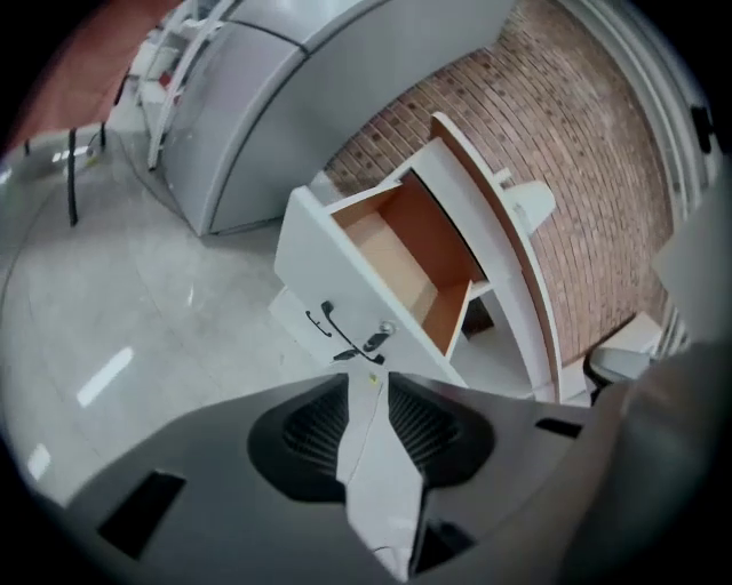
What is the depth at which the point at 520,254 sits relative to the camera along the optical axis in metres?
0.25

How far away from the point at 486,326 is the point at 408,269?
0.75 metres

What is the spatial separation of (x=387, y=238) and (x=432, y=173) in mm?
170

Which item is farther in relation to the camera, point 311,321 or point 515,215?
point 311,321

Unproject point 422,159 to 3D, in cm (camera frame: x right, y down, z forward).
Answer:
(10.3, -24.5, 26.5)

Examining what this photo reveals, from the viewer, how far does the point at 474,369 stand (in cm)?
67.6

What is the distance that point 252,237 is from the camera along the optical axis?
68.4cm

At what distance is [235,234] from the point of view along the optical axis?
62.0cm

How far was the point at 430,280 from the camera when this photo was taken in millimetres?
433

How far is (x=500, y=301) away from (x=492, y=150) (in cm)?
71.7

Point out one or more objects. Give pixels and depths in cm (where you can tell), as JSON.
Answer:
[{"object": "drawer", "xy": [395, 269], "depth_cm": 38.1}, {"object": "lock", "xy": [383, 334]}, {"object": "black handle", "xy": [332, 326]}]

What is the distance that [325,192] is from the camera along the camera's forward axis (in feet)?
2.70

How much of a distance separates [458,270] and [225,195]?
0.72 m

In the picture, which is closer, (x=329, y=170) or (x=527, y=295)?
(x=527, y=295)

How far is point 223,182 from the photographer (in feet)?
1.22

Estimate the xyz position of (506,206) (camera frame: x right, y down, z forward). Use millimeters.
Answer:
(217, -134, 210)

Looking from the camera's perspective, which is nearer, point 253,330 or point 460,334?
point 253,330

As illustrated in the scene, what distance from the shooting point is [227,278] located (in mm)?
531
